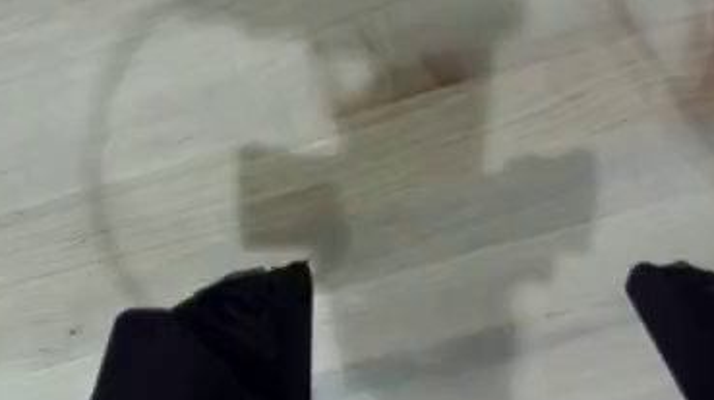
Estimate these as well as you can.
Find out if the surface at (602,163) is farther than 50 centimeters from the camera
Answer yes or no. no
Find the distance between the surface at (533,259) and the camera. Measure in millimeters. Roughly 398 millimeters from the viewpoint.
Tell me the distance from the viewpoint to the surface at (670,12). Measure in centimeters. I'd say 37.7 centimeters.
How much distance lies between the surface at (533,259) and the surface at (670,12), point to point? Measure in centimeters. Around 14.5 centimeters.
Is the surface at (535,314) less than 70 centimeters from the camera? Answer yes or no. yes
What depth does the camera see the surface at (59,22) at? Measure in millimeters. It's roughly 366 millimeters from the lens.
